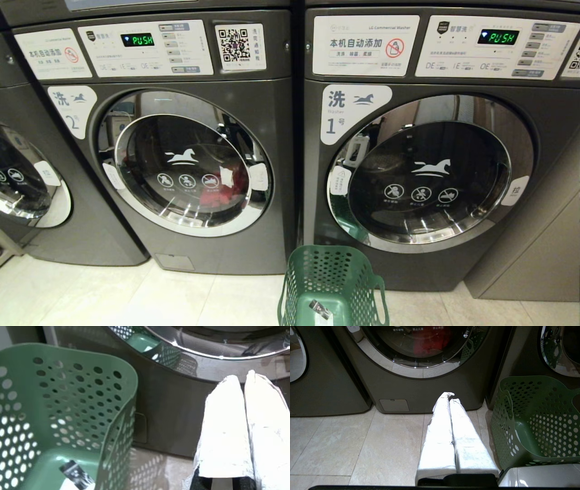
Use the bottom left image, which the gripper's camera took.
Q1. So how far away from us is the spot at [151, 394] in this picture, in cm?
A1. 75.4 centimetres.

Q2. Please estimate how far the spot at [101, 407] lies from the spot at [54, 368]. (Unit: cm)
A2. Straight line: 12.3 centimetres.

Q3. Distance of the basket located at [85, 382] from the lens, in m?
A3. 0.745 metres.

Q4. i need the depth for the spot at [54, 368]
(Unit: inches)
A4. Around 29.0 inches.

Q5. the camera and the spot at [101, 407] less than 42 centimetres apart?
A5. No

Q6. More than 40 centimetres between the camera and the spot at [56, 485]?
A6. Yes

